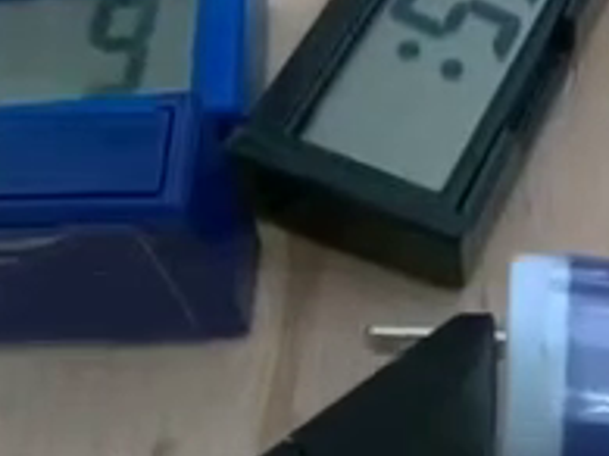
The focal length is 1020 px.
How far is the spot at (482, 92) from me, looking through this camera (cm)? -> 13.8 cm
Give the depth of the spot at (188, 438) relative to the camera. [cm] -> 13.5 cm
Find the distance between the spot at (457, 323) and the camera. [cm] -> 10.1 cm
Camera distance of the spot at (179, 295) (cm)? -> 13.0 cm
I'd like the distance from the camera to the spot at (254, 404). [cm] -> 13.6 cm
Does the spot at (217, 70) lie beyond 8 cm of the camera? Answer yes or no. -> Yes
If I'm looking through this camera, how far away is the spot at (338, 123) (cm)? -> 14.0 cm
